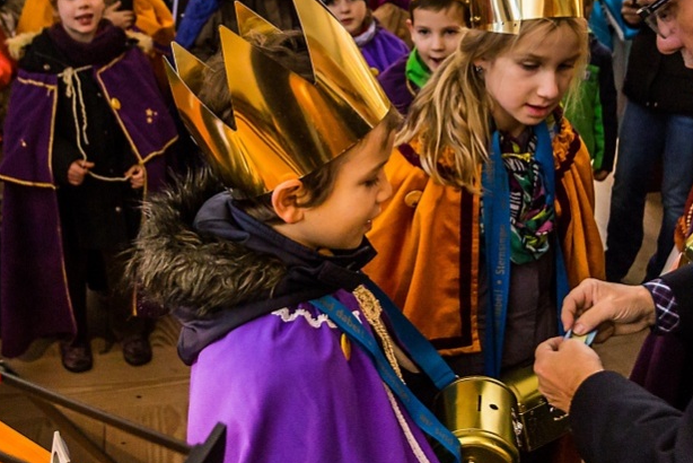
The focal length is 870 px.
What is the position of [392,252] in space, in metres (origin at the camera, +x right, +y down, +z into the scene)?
(0.10, 0.04, 1.84)

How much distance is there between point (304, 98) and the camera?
113 centimetres

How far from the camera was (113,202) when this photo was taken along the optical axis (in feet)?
9.20

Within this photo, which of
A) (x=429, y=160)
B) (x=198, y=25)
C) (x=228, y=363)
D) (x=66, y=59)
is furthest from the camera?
(x=198, y=25)

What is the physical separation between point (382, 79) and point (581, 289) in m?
1.09

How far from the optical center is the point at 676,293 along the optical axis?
4.69ft

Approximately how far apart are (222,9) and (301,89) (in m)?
2.16

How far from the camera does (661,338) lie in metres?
1.59

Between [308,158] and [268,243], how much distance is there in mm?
125

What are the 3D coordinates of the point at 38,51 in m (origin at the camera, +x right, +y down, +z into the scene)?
(-0.94, -0.55, 2.63)

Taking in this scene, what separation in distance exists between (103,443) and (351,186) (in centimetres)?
161

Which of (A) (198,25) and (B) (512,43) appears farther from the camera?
(A) (198,25)

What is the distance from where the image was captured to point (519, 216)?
183 cm

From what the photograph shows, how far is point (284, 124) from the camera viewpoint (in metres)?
1.13

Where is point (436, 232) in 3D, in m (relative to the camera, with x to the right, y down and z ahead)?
(0.18, 0.00, 1.78)

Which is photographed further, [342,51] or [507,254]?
[507,254]

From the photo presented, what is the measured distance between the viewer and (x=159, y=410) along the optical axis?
9.09ft

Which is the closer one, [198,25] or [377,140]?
[377,140]

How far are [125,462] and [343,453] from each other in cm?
157

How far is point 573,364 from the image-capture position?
3.60 feet

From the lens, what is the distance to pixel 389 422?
3.80 ft

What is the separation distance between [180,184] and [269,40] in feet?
0.84

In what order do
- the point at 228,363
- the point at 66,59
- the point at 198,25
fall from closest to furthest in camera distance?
the point at 228,363, the point at 66,59, the point at 198,25
